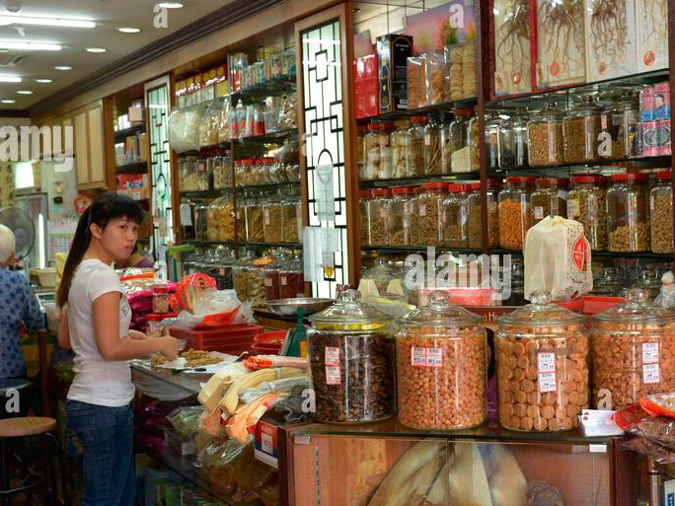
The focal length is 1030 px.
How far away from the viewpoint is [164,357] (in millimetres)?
4200

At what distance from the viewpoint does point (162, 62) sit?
8969 millimetres

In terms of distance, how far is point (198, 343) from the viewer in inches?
181

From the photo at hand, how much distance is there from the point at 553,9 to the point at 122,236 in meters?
2.13

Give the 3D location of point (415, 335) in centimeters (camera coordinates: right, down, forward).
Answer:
(19, 20, 243)

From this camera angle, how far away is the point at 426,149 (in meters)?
5.57

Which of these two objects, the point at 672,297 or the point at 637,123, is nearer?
the point at 672,297

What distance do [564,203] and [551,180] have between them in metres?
0.13

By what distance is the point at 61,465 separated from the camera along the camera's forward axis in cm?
504

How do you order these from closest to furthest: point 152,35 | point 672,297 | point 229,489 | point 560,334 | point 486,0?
1. point 560,334
2. point 672,297
3. point 229,489
4. point 486,0
5. point 152,35

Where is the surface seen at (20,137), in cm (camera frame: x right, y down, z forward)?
(-391, -141, 1346)

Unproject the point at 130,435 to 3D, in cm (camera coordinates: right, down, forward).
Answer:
(-80, 71, 408)

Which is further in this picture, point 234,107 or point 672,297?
point 234,107

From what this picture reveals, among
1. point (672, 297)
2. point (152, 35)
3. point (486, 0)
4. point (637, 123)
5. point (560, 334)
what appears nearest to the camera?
point (560, 334)

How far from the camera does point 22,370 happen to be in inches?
228

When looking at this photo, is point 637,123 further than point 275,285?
No

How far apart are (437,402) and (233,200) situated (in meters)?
5.92

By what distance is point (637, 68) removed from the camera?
4123 mm

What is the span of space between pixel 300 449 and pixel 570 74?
2.55m

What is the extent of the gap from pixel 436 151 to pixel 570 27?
4.03 feet

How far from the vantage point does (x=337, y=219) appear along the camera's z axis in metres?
6.45

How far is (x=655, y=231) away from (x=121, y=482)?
7.67ft

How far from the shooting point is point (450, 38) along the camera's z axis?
17.9 ft
